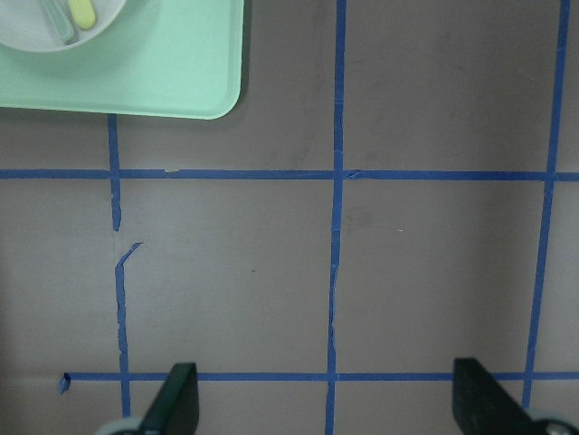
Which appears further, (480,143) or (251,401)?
(251,401)

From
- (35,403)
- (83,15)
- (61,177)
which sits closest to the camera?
(83,15)

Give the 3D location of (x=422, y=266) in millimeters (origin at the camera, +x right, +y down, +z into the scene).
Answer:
(147, 53, 467)

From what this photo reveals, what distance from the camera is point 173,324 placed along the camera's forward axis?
0.469m

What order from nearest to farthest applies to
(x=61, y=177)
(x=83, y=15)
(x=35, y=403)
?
(x=83, y=15) → (x=61, y=177) → (x=35, y=403)

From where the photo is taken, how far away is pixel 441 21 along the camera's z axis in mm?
434

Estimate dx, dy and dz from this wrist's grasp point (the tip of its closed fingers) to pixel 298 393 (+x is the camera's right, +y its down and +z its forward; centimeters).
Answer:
(-0.3, 14.3, 32.2)

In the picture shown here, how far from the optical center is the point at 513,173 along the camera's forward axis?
45.5 cm

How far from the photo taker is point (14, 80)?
432 millimetres

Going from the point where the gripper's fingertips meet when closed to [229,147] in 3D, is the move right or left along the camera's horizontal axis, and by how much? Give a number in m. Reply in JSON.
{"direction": "left", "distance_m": 0.078}

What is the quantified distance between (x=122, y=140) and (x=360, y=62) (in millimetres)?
263

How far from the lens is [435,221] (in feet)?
1.511

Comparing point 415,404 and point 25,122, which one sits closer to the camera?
point 25,122

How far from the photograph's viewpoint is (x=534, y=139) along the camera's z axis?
45.1 centimetres

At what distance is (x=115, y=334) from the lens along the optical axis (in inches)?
18.49

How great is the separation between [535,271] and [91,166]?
0.500 m

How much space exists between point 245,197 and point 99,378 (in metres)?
0.266

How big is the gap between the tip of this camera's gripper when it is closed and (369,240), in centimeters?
31.2

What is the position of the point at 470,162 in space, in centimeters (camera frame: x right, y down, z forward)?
(19.4, -6.1, 45.3)

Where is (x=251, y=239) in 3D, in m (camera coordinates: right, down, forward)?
(-0.042, 0.022, 0.460)

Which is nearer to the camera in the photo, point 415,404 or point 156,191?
point 156,191

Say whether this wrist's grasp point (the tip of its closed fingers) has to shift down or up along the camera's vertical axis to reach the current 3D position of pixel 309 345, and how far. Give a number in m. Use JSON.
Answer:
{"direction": "down", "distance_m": 0.085}

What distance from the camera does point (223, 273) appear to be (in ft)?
1.521

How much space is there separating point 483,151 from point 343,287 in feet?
0.693

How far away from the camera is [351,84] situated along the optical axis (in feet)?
1.447

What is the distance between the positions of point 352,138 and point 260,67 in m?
0.121

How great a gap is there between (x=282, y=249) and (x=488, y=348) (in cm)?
26.3
